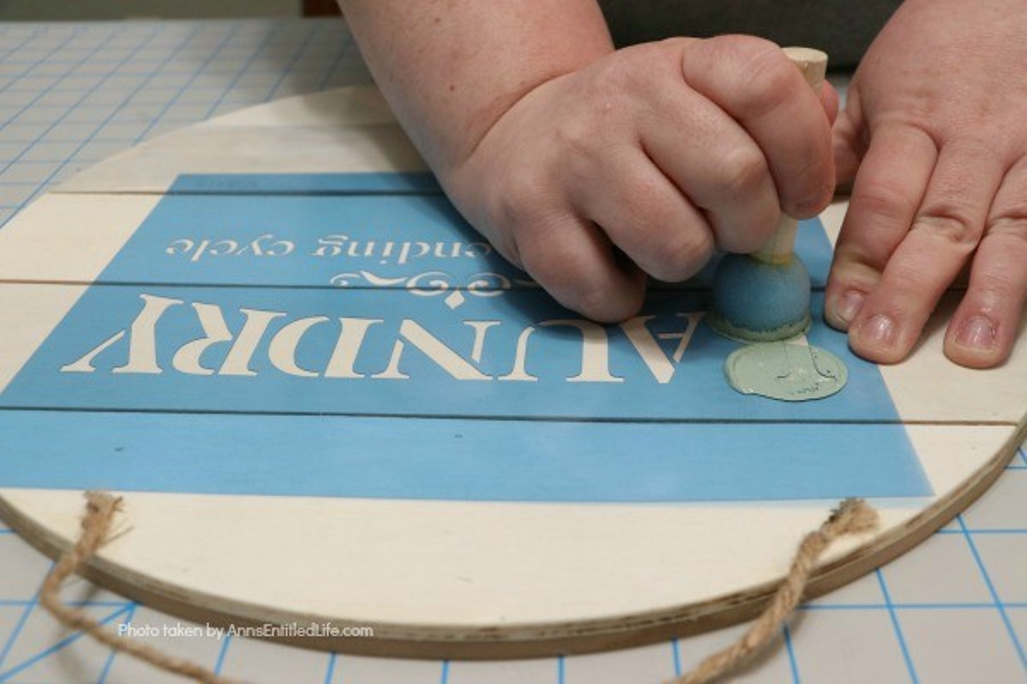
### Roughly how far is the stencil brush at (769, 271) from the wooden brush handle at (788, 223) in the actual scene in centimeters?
Around 1.8 centimeters.

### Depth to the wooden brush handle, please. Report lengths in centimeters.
Around 52.1 centimeters.

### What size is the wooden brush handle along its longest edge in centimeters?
Around 6.9 centimeters.

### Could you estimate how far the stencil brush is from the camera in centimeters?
Around 52.9 centimeters.

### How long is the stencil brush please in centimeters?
Around 9.6 centimeters.

